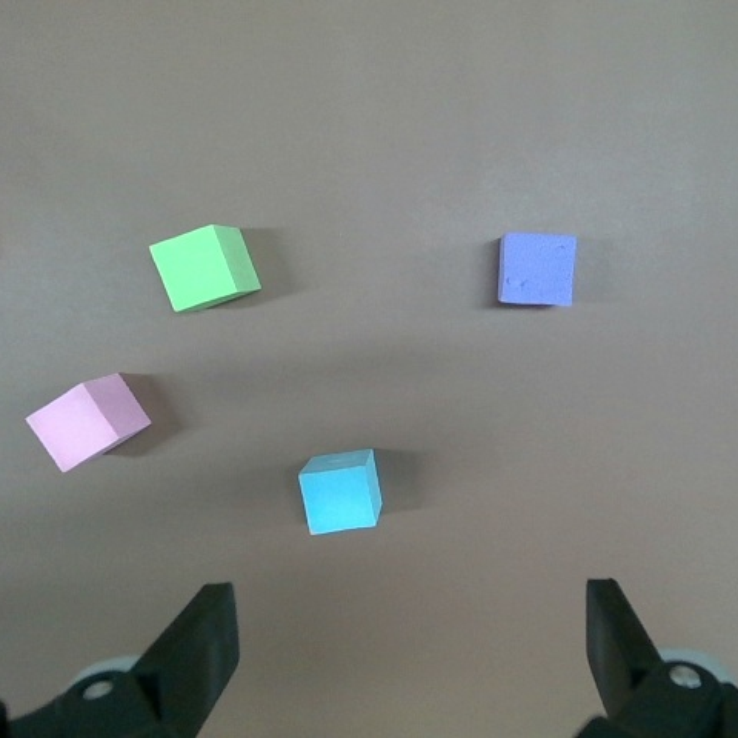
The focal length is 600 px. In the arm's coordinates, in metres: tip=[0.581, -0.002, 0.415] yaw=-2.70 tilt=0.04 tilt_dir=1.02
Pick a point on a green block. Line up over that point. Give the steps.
Green block: at (205, 265)
Where the gripper would land: (451, 374)
Gap right in the picture: about -0.206 m
Gap up in the picture: about 0.104 m
Picture right, in the arm's axes = (cos(yaw), sin(yaw)) = (cos(-2.70), sin(-2.70)) = (-0.904, -0.427)
Picture up, in the arm's axes = (-sin(yaw), cos(yaw)) = (0.427, -0.904)
Move = gap right * picture right + gap up * picture up = -0.206 * (-0.904, -0.427) + 0.104 * (0.427, -0.904) = (0.231, -0.006) m
Target = tip + move = (0.581, -0.002) + (0.231, -0.006) = (0.812, -0.008) m
Length of the move = sqrt(0.231^2 + (-0.006)^2) = 0.231 m
Already lined up (within 0.02 m)? 0.231 >= 0.02, so no
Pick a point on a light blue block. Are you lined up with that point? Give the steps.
Light blue block: at (342, 485)
Where the gripper would land: (451, 374)
Gap right in the picture: about -0.096 m
Gap up in the picture: about -0.091 m
Picture right, in the arm's axes = (cos(yaw), sin(yaw)) = (cos(-2.70), sin(-2.70)) = (-0.904, -0.427)
Picture up, in the arm's axes = (-sin(yaw), cos(yaw)) = (0.427, -0.904)
Move = gap right * picture right + gap up * picture up = -0.096 * (-0.904, -0.427) + (-0.091) * (0.427, -0.904) = (0.048, 0.123) m
Target = tip + move = (0.581, -0.002) + (0.048, 0.123) = (0.629, 0.121) m
Length of the move = sqrt(0.048^2 + 0.123^2) = 0.132 m
Lined up (within 0.02 m)? 0.132 >= 0.02, so no
